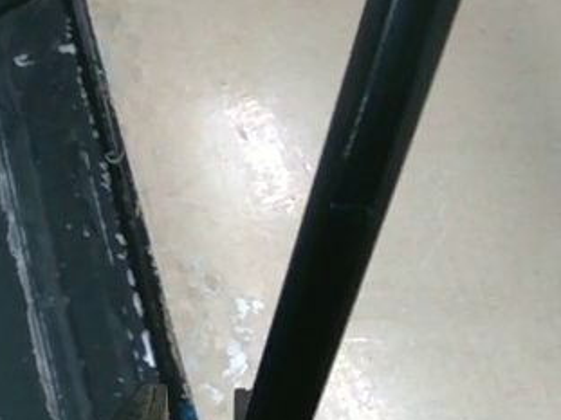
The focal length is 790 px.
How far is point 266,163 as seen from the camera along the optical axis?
14.88 inches

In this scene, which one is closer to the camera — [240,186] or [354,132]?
[354,132]

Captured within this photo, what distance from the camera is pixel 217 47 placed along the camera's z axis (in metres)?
0.391

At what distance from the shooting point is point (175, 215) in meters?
0.394

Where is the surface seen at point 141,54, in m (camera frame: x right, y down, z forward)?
(-0.074, -0.082, 0.407)

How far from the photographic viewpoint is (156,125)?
40.2cm

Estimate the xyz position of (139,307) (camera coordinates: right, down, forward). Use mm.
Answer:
(-72, 49, 394)

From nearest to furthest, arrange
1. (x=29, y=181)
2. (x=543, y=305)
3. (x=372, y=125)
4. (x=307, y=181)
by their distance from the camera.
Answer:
1. (x=372, y=125)
2. (x=543, y=305)
3. (x=307, y=181)
4. (x=29, y=181)

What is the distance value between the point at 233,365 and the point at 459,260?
0.117 meters

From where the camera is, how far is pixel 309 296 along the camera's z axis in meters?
0.073

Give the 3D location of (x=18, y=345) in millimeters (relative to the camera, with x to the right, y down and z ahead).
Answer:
(-142, 73, 415)

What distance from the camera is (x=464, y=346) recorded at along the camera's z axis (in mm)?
340

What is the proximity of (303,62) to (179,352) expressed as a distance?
0.155m

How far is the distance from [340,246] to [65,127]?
37.0cm

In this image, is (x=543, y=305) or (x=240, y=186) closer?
(x=543, y=305)

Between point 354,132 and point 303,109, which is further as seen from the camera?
point 303,109

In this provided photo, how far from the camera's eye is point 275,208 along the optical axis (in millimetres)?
375

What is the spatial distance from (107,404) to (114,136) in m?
0.140

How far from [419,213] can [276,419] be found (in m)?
0.278

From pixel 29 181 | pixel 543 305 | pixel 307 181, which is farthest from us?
pixel 29 181

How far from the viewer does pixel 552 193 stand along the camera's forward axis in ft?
1.087

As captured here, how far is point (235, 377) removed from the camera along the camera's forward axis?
0.377 m

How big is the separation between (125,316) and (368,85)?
1.138 ft
